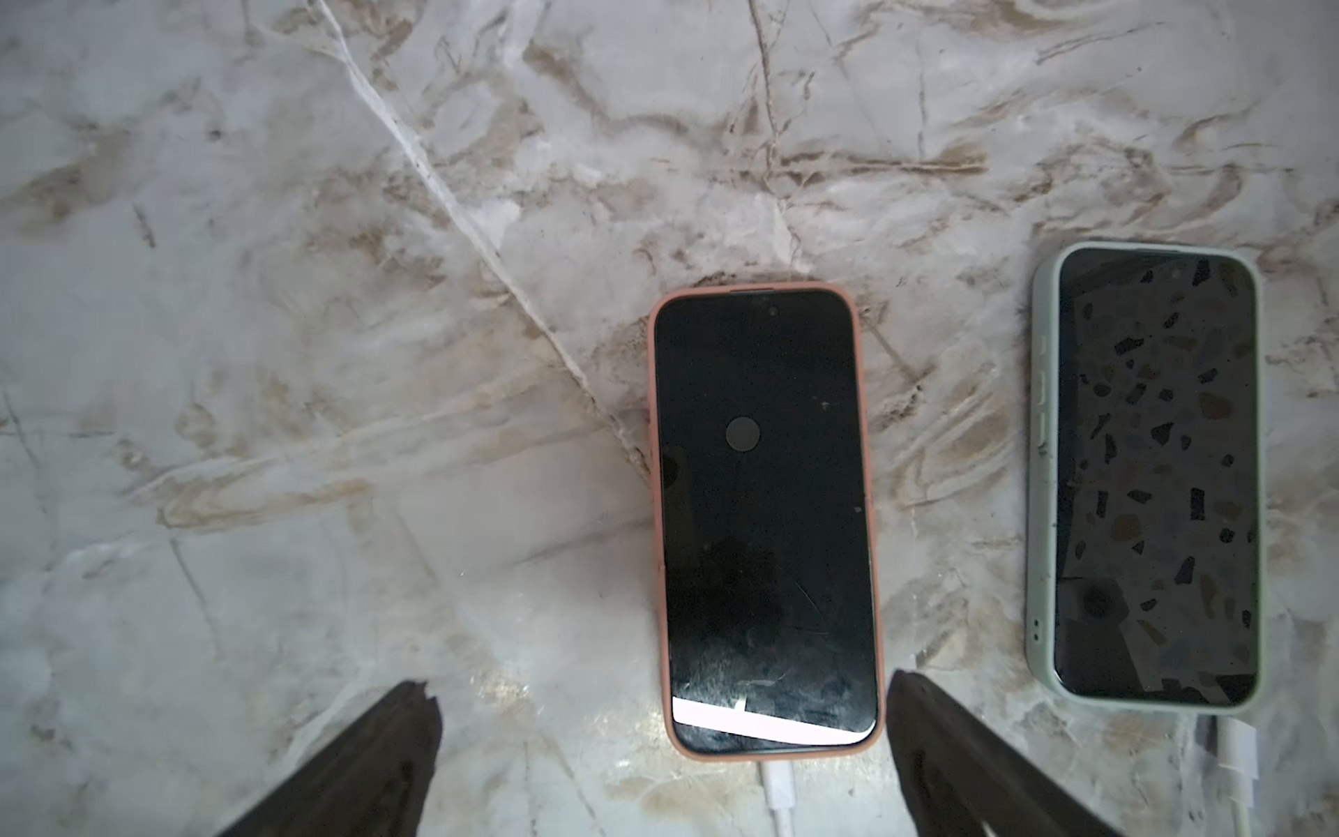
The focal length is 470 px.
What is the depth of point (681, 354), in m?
0.162
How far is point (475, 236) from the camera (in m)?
0.172
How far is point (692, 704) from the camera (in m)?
0.151
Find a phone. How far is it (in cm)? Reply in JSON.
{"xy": [760, 475], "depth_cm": 15.6}
